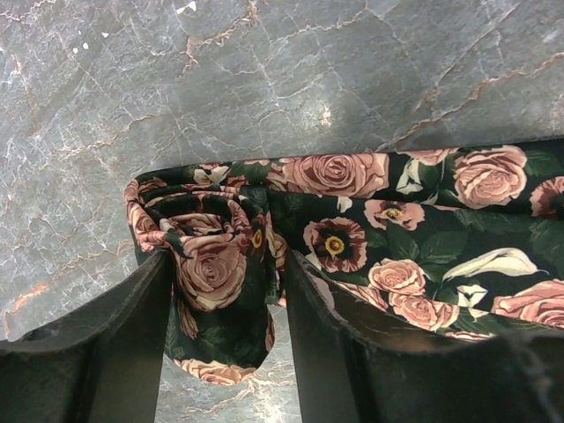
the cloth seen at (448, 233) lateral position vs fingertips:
right by 0.071 m
